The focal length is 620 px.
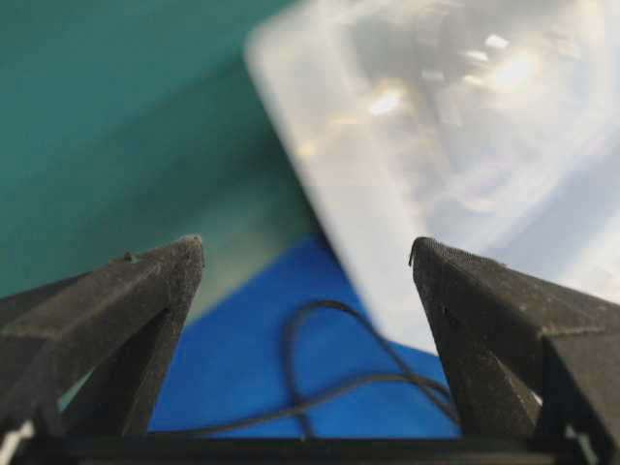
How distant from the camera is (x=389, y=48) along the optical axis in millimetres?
331

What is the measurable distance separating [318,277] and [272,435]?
97 millimetres

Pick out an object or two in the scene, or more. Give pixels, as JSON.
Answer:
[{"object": "blurred lid", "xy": [465, 127]}]

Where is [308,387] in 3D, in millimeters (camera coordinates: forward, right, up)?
(326, 5, -84)

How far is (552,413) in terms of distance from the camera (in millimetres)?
90

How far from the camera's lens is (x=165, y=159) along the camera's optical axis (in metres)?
0.29

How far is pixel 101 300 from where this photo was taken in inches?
4.32

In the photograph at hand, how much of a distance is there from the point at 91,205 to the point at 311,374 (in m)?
0.14

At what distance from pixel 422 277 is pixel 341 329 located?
0.20 m

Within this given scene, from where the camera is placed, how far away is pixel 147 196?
30.1 centimetres

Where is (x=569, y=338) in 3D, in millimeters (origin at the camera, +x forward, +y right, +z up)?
(92, 40, -16)

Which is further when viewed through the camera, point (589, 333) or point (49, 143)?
point (49, 143)

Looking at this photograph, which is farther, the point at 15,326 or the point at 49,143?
the point at 49,143

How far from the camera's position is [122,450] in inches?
3.40

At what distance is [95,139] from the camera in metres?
0.27

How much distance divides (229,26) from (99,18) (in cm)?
5.6

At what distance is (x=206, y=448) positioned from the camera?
0.265 feet

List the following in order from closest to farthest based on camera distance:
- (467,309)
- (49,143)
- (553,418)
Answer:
1. (553,418)
2. (467,309)
3. (49,143)
